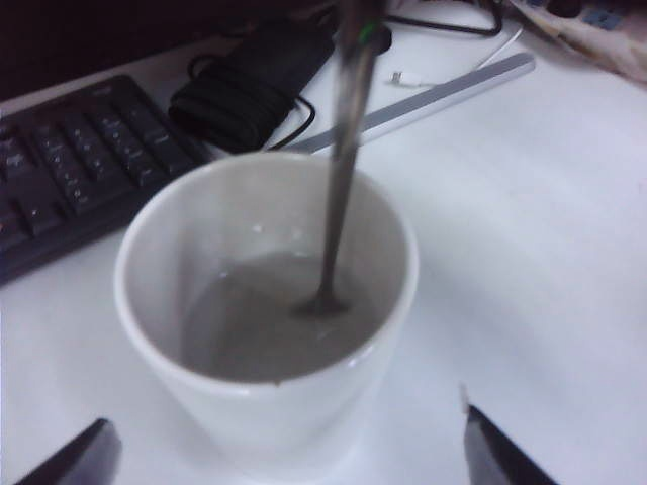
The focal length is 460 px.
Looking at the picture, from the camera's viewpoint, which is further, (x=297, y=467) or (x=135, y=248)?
(x=297, y=467)

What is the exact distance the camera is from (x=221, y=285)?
17.4cm

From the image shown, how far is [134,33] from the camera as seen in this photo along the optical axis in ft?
0.838

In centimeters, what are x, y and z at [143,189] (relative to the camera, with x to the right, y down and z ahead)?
(-11.5, -3.3, 28.0)

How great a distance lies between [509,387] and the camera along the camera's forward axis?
23.2 cm

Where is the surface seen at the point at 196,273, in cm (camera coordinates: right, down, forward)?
(-4.7, 1.0, 16.1)

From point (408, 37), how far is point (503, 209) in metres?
0.230

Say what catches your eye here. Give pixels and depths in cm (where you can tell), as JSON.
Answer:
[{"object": "cup", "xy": [268, 303]}, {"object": "liquid", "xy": [326, 301]}, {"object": "coiled black cable", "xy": [253, 86]}, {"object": "black keyboard", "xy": [71, 172], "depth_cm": 28.6}]

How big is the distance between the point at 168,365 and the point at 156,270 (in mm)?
39

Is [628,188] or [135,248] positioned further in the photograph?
[628,188]

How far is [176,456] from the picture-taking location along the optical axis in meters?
0.210

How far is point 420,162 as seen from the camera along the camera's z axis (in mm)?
339

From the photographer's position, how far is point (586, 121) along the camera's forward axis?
0.370 m

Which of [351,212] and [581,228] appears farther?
[581,228]

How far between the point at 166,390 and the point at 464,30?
0.414 m

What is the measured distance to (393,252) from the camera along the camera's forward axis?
14.3cm

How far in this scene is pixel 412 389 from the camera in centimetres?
23.1

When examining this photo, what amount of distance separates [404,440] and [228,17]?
0.844ft
